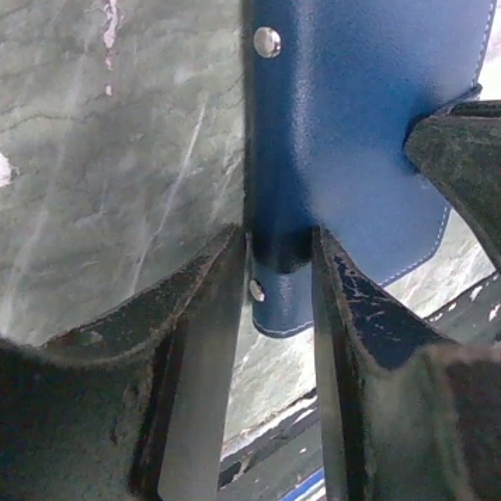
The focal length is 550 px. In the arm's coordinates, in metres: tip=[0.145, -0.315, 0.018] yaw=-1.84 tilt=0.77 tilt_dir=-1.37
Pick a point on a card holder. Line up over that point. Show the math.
Card holder: pixel (371, 30)
Where the gripper would land: (300, 244)
Offset right in the picture ≈ 0.017 m
Offset up in the picture ≈ 0.055 m
Picture right, in the arm's axes = (cos(yaw), sin(yaw)) = (cos(-1.84), sin(-1.84)) = (-0.266, -0.964)
Picture up, in the arm's axes = (-sin(yaw), cos(yaw)) = (0.964, -0.266)
Move = offset right · picture right + offset up · picture up = 0.017 · (-0.266, -0.964) + 0.055 · (0.964, -0.266) = (0.048, -0.031) m
Goal = tip + move = (0.145, -0.315) + (0.048, -0.031) = (0.193, -0.346) m
Length of the move = √(0.048² + (-0.031)²) = 0.057 m
Lined up to begin with (within 0.02 m)? 0.057 ≥ 0.02, so no
